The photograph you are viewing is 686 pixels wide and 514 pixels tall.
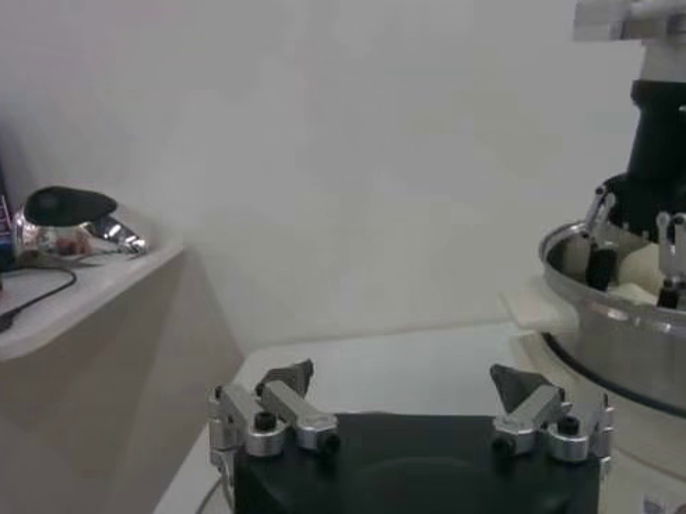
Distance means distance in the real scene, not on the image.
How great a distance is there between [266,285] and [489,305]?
37.0 centimetres

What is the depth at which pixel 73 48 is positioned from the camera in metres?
0.706

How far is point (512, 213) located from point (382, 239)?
0.205m

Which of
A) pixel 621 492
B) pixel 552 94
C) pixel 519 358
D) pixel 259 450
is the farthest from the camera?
pixel 552 94

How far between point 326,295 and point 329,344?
80mm

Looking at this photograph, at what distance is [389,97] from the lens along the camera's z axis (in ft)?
2.175

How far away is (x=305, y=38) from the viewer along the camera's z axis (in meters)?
0.655

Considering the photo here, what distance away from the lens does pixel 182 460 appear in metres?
0.904

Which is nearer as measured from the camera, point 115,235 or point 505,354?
point 505,354

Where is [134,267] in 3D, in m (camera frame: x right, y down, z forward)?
(-0.279, 0.014, 0.648)

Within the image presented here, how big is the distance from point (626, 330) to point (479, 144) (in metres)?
0.435

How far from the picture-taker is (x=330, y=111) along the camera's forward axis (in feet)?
2.232

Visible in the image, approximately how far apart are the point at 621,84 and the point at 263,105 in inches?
20.11

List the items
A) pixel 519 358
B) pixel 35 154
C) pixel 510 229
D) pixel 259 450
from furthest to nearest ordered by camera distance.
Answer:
pixel 35 154, pixel 510 229, pixel 519 358, pixel 259 450

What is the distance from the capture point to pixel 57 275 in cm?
64.4

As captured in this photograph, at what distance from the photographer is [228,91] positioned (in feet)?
2.273

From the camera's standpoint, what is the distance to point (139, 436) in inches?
35.47

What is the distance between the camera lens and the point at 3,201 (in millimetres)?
754

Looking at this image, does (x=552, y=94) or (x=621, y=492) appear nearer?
(x=621, y=492)

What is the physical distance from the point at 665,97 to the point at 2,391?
110.7 centimetres

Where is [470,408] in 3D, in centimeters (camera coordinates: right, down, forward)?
(15.6, 18.5, 54.8)

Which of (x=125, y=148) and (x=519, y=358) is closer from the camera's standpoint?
(x=519, y=358)

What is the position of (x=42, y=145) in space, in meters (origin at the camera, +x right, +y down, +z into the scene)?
(-0.465, -0.173, 0.757)
